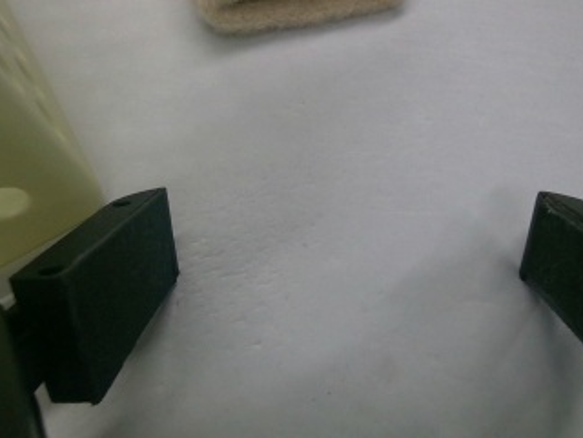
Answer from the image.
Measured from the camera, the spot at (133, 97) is 127 millimetres away.
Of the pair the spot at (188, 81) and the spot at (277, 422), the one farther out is the spot at (188, 81).
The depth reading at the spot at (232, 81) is 127 millimetres.
